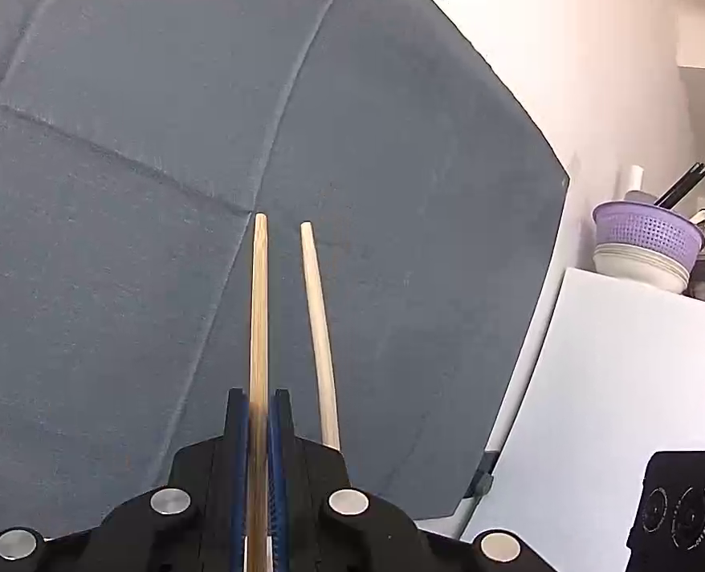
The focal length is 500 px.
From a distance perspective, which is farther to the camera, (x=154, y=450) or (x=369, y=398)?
(x=369, y=398)

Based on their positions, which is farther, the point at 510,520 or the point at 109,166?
the point at 510,520

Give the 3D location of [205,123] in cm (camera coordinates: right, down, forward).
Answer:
(-10.2, -11.7, 33.0)

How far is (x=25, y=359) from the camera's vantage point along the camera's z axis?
0.888 feet

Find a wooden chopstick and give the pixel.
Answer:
(258, 322)

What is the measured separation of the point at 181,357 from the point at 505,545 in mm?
324

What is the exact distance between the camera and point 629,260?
781 millimetres

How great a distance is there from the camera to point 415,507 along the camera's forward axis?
0.688 meters

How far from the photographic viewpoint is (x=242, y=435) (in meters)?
0.103

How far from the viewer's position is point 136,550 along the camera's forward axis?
0.063m

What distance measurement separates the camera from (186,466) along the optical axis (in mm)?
91

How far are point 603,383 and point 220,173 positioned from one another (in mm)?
729

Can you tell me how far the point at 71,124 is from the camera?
261 millimetres

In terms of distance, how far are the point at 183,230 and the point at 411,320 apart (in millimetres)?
296

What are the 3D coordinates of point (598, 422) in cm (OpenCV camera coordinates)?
(43.4, 22.8, 75.6)

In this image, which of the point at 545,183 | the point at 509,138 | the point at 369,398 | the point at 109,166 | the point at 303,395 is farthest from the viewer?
the point at 545,183

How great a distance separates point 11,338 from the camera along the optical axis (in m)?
0.261

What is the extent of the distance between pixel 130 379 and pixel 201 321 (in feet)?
0.233
